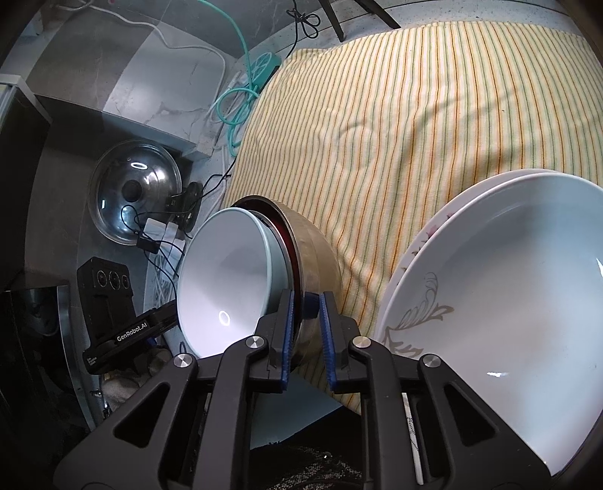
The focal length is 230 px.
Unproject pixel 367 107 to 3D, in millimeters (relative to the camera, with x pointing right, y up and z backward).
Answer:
(64, 130, -197)

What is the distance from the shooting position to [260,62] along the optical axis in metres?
0.43

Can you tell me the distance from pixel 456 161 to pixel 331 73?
20.6 centimetres

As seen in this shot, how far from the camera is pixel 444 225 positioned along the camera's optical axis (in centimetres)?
9.6

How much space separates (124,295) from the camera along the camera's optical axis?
210mm

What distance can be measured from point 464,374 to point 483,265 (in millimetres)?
65

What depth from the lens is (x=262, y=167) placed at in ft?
0.99

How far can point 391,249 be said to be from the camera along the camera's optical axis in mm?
163

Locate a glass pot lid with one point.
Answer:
(132, 192)

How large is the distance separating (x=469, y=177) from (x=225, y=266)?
0.19 m

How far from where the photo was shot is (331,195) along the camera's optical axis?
21.3cm

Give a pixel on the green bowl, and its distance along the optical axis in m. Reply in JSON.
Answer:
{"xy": [222, 286], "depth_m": 0.159}

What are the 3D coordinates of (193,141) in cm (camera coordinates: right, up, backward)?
(-27.4, 24.6, -50.1)

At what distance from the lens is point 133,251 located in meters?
0.66

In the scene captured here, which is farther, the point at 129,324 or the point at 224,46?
the point at 224,46

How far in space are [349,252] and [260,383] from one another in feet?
0.46

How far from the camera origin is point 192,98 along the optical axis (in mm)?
464

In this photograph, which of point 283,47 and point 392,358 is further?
point 283,47

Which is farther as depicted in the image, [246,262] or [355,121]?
[355,121]
